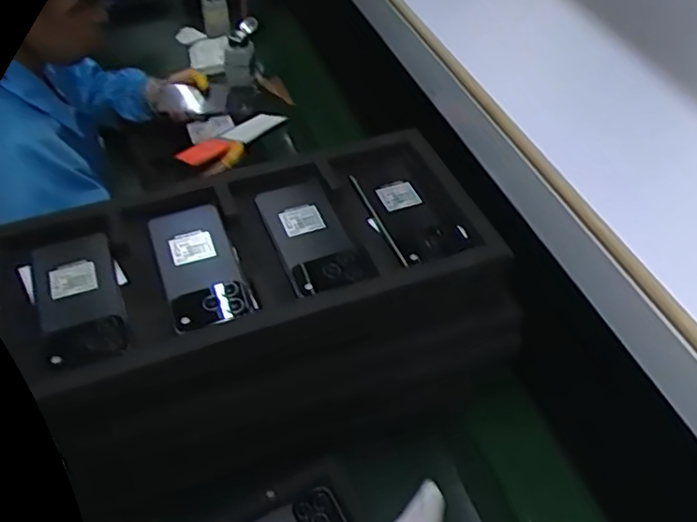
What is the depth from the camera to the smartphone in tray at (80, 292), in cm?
57.7
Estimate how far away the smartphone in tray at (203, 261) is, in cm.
60.9
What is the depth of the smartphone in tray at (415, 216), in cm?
68.3
